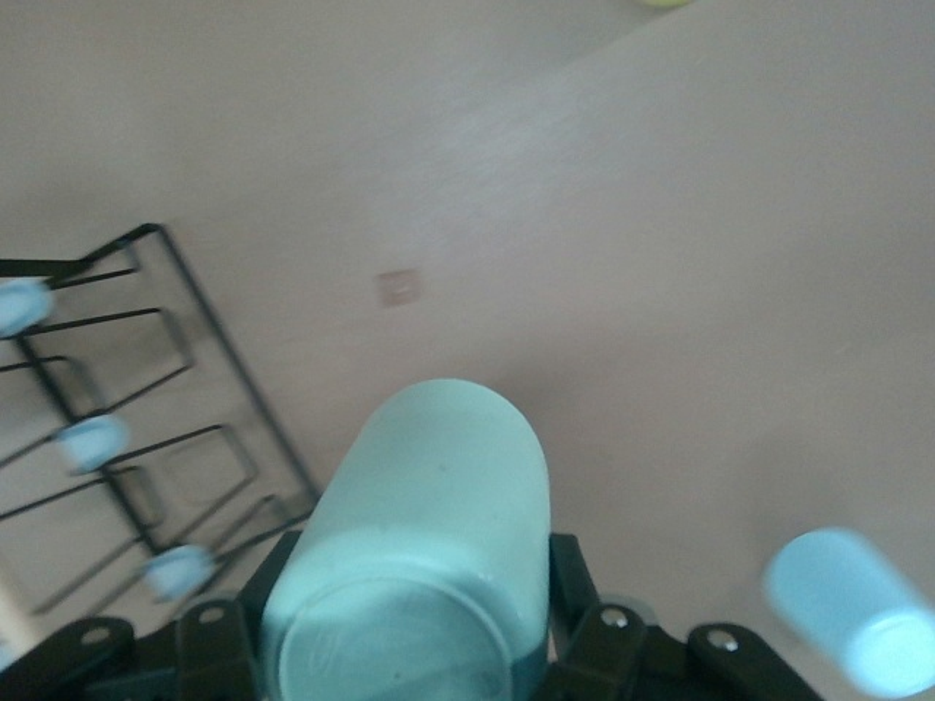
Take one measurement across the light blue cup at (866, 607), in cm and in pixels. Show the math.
Real size ~ 6.7 cm
Edge pixels: (822, 652), (900, 574)
Apparent size = sqrt((900 - 822)**2 + (652 - 574)**2) = 110 px
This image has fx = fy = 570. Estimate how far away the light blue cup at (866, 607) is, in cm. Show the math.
Depth = focal length * real size / apparent size = 570 * 6.7 / 110 = 34.7 cm
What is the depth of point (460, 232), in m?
0.38
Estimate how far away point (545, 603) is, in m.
0.12
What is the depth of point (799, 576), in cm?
37.5
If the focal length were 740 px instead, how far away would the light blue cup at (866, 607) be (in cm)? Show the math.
Depth = focal length * real size / apparent size = 740 * 6.7 / 110 = 45.1 cm
